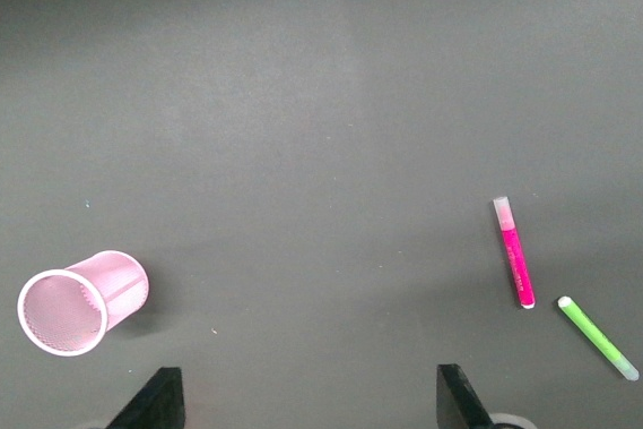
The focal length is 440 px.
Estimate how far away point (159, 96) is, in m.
0.480
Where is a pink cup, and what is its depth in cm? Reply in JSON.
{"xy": [68, 308], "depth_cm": 48.5}
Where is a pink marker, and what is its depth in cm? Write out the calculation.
Location: (518, 263)
Endpoints: (500, 197), (529, 307)
Size in pixels = √((529 − 500)² + (307 − 197)²) = 114 px
Physical size ≈ 13.2 cm
Depth = focal length × physical size / size in pixels = 440 × 13.2 / 114 = 50.9 cm
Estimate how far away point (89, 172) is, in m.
0.500
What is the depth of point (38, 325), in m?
0.447
